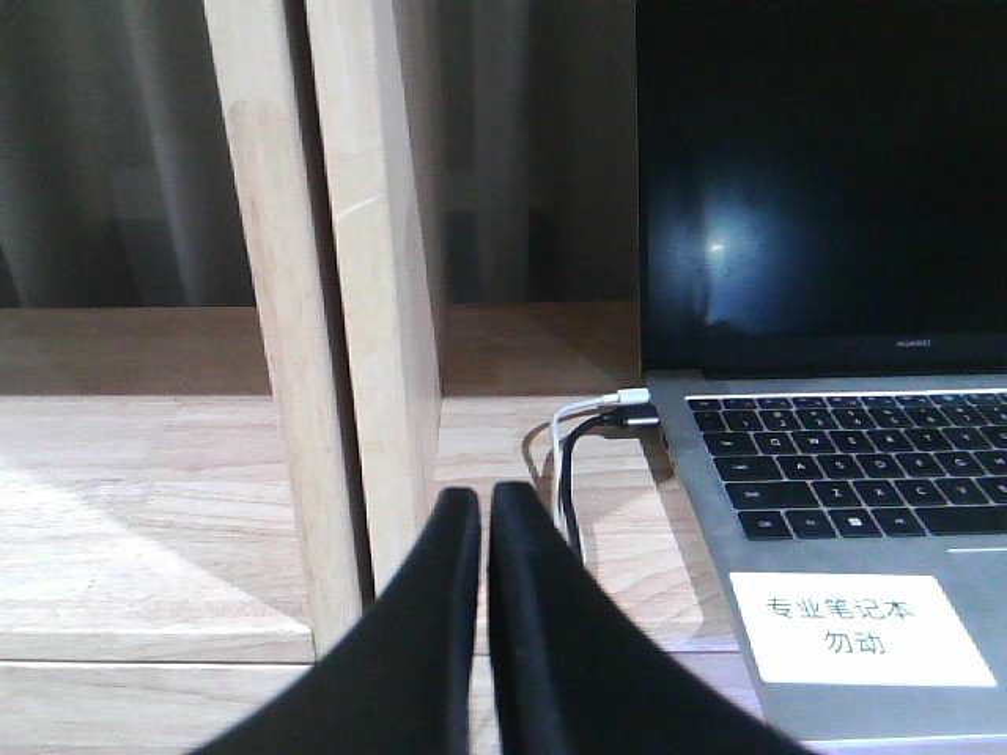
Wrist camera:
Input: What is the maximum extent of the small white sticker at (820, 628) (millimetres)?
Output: 78
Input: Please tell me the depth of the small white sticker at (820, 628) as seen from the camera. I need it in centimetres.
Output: 28.5
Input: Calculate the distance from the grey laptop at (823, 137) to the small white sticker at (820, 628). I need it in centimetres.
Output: 26.6
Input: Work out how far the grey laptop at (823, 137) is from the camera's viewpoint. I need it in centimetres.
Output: 42.7
